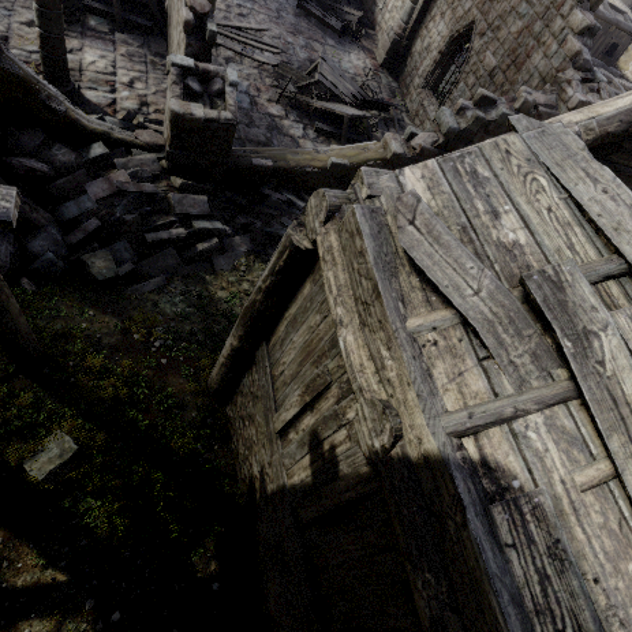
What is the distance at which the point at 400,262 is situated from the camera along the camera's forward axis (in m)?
4.01

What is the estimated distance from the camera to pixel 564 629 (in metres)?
2.35

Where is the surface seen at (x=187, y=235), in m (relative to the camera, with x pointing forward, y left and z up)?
(10.25, 2.79, 1.76)

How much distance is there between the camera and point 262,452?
644cm

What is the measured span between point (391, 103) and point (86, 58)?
406 inches

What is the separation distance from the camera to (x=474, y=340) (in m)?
3.46

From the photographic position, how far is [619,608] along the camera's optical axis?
2.39 metres

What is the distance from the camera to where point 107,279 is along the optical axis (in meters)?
9.21

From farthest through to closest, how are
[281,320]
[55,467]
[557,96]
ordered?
[557,96], [55,467], [281,320]

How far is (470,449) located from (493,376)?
0.62 metres

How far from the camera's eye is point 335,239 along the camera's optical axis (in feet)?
15.0

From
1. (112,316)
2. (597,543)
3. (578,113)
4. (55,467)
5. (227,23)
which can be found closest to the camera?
(597,543)

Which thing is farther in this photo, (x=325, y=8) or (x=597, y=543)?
(x=325, y=8)

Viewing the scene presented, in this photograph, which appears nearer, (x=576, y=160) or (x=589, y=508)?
(x=589, y=508)

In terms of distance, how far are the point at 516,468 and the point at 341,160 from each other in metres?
10.9

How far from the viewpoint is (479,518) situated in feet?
8.97

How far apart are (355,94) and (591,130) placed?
47.5 feet

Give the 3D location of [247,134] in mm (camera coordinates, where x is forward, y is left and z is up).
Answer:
(14200, 2012, 5587)

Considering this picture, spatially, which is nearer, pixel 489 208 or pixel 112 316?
pixel 489 208

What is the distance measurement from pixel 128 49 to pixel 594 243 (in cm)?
1542

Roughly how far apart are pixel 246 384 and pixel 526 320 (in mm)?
5000

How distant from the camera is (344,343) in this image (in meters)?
4.07

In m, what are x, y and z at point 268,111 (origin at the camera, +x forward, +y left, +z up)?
(15.33, 1.49, 6.83)
